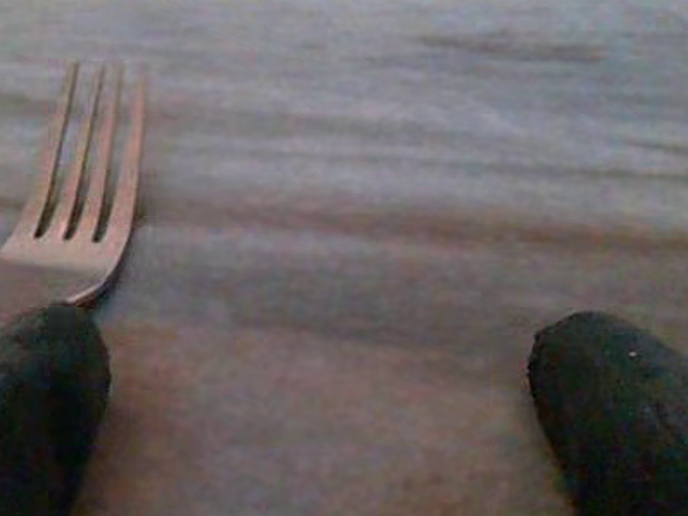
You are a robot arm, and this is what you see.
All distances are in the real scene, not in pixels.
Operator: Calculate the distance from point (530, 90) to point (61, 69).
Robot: ~10.9 cm
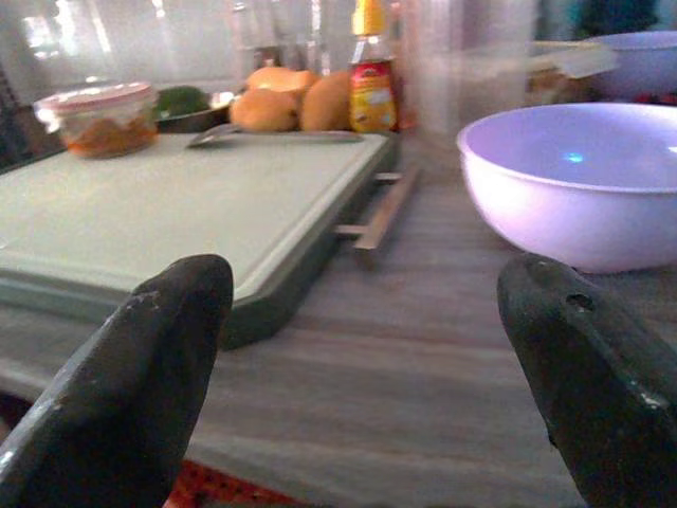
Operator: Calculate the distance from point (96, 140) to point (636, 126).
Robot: ~47.1 cm
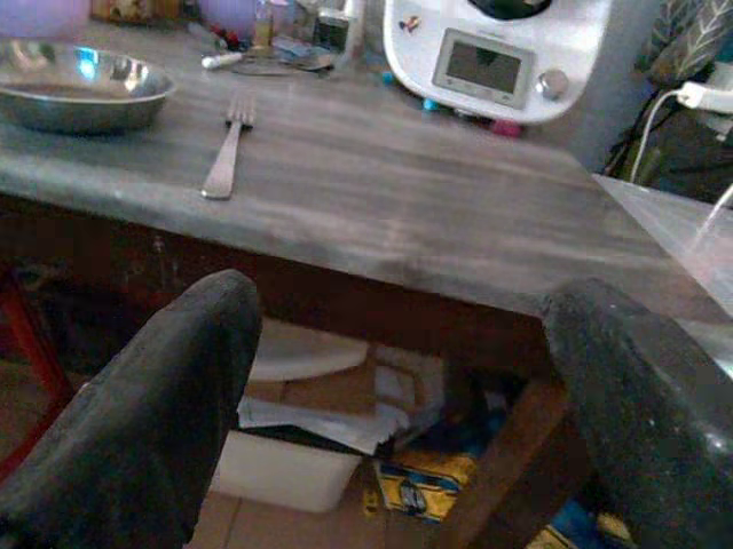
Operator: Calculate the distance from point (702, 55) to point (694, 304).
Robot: ~56.6 cm
